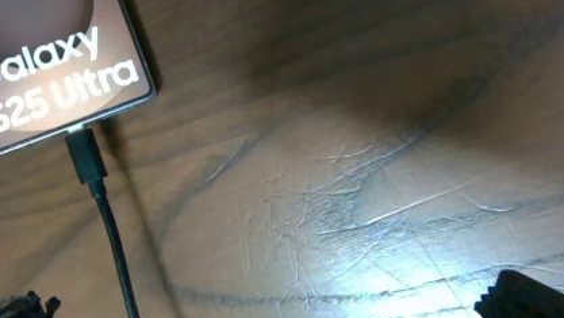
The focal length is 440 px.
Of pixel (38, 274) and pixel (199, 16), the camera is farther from pixel (38, 274).
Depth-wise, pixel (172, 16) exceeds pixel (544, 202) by 2.8 centimetres.
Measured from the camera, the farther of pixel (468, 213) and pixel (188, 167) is pixel (188, 167).
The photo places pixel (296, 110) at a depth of 17.5 centimetres.
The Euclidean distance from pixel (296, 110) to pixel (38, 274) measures 16.5 centimetres.
